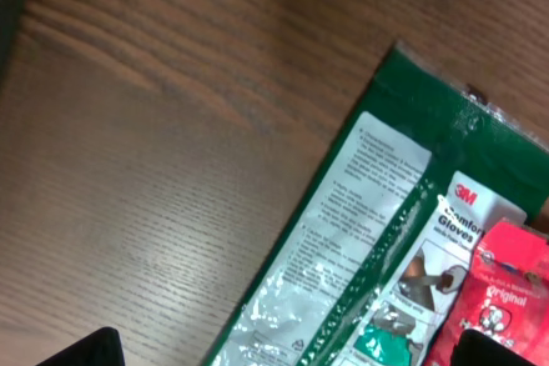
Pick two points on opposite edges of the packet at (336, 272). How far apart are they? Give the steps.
Physical span ≈ 11.9 cm
Opposite edges: (281, 236), (431, 335)
Span in the image = √((431 - 281)² + (335 - 236)²) = 180 px
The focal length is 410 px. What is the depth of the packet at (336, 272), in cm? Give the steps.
Distance from the camera = focal length · physical span / span in the image = 410 · 11.9 / 180 = 27.1 cm
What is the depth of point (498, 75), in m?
0.250
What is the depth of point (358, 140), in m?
0.246
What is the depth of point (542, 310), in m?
0.248
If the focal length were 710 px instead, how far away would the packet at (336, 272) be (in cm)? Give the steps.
Distance from the camera = focal length · physical span / span in the image = 710 · 11.9 / 180 = 46.9 cm
